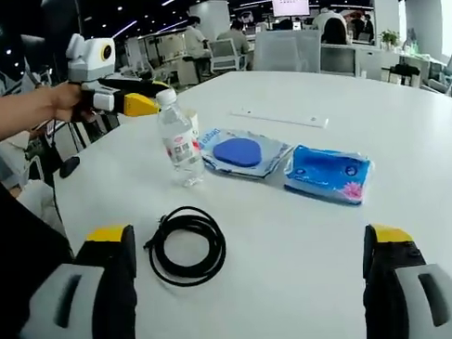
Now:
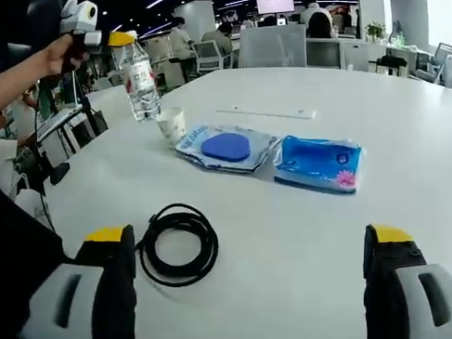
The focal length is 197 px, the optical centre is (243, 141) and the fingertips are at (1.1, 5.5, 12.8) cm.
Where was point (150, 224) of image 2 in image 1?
[160, 224]
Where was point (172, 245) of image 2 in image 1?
[180, 246]
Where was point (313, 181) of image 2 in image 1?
[321, 191]
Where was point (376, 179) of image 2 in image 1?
[383, 193]
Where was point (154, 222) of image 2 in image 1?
[164, 223]
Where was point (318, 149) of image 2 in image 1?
[328, 160]
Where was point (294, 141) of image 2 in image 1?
[305, 151]
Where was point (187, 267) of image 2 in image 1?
[196, 268]
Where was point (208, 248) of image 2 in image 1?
[216, 250]
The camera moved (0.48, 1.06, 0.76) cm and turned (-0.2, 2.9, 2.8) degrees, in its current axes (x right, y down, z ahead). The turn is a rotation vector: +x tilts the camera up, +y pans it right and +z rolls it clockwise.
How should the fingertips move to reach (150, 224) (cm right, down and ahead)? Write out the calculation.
Match in image 1: (160, 224)
Lens distortion: too large to triangulate
Depth ≈ 25.7 cm
Right of the camera ≈ -14.2 cm
Down from the camera ≈ 12.6 cm
Offset = (right, down, depth) - fingertips = (-14.2, 12.6, 25.7) - (1.1, 5.5, 12.8) = (-15.3, 7.1, 12.9) cm
Is that point where the fingertips would close? no
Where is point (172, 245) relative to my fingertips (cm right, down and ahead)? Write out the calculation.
Match in image 1: (180, 246)
Lens distortion: too large to triangulate
Depth ≈ 24.1 cm
Right of the camera ≈ -10.3 cm
Down from the camera ≈ 15.0 cm
Offset = (right, down, depth) - fingertips = (-10.3, 15.0, 24.1) - (1.1, 5.5, 12.8) = (-11.4, 9.5, 11.3) cm
Is that point where the fingertips would close? no
